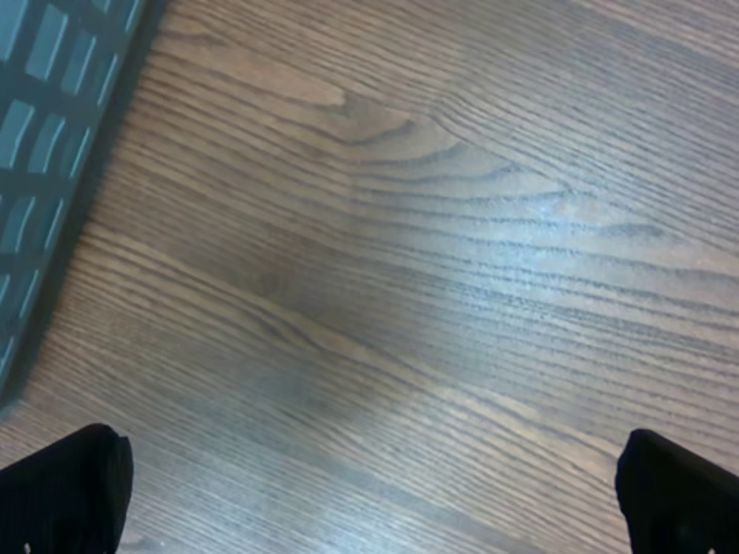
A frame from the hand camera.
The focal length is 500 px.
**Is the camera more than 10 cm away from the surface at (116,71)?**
Yep

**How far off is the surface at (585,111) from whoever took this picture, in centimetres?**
26.9 cm

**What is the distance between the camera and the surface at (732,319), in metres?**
0.274 m

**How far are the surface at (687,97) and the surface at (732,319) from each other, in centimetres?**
12.3 cm

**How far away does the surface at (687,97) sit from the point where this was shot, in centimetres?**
26.7 cm

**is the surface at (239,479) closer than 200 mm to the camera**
Nope

